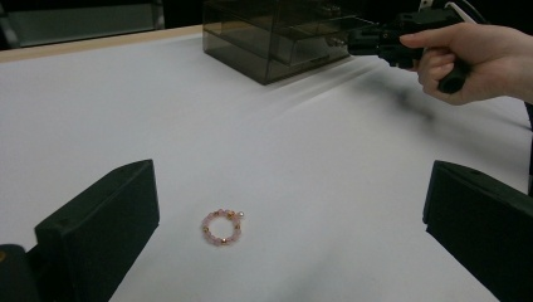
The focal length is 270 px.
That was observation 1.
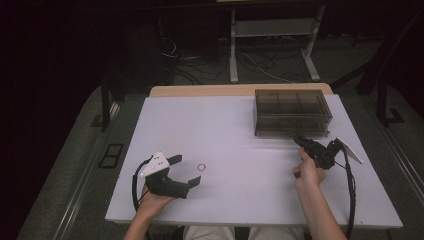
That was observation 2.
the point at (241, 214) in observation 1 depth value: 20.0 centimeters
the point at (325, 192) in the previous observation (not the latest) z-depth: 22.9 centimeters
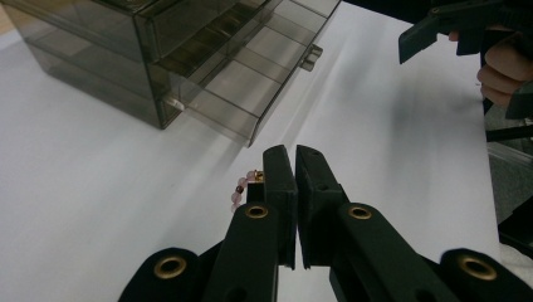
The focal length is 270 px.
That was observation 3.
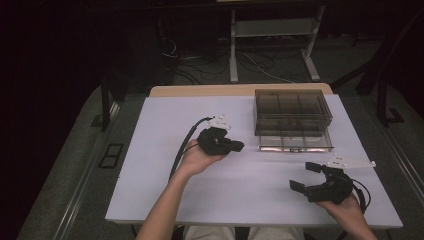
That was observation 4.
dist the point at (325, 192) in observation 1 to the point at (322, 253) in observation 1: 5.7 centimeters
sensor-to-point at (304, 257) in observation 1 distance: 18.1 centimeters
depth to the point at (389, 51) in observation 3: 36.5 centimeters
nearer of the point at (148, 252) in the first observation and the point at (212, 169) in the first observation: The point at (148, 252) in the first observation
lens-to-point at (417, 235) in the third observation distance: 21.8 centimeters
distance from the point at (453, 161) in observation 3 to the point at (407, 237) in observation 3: 10.8 centimeters
